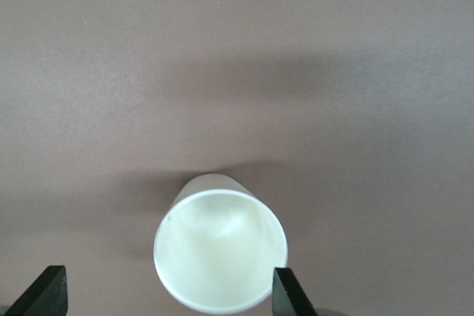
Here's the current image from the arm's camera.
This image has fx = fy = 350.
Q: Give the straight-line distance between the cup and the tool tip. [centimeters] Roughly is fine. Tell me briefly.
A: The gap from the gripper tips to the cup is around 11 centimetres.
